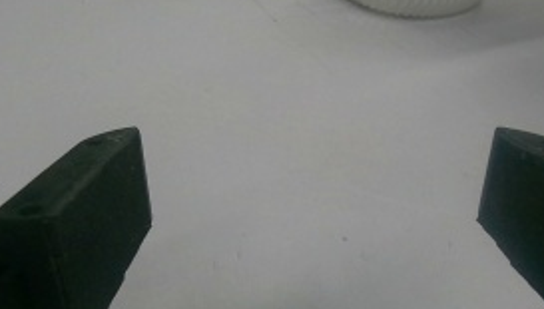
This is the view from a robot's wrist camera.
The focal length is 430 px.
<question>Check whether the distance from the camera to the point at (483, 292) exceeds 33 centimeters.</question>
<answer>No</answer>
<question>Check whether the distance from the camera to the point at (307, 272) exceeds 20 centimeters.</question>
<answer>No</answer>
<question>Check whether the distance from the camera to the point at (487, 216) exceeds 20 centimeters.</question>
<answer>No</answer>
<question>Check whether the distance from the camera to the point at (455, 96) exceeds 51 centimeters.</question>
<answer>No</answer>
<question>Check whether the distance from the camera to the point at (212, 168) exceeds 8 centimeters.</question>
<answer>Yes</answer>
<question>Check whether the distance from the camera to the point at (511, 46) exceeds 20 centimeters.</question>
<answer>Yes</answer>
